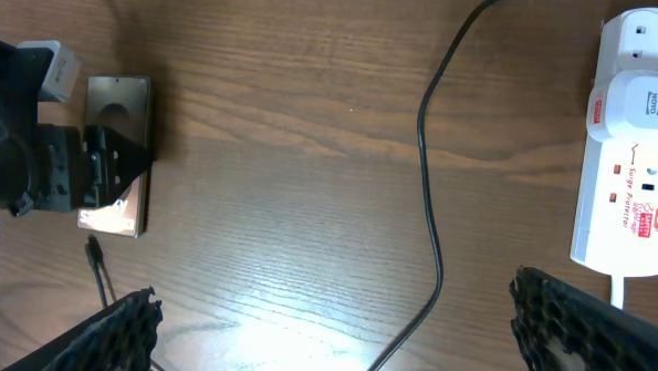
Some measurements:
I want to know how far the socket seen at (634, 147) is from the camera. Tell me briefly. Roughly 27.7 cm.
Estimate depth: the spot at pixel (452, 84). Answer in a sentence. I'd estimate 32.0 cm.
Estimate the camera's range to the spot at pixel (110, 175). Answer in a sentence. The camera is 28.5 cm from the spot at pixel (110, 175).
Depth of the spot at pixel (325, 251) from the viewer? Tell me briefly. Maybe 34.1 cm.
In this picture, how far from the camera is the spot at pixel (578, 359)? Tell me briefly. About 7.6 cm.
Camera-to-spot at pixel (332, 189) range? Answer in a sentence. Its depth is about 33.8 cm.
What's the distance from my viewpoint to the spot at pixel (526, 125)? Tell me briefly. 31.3 cm or so.
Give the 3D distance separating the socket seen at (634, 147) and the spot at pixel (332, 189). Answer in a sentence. I'd say 24.1 cm.
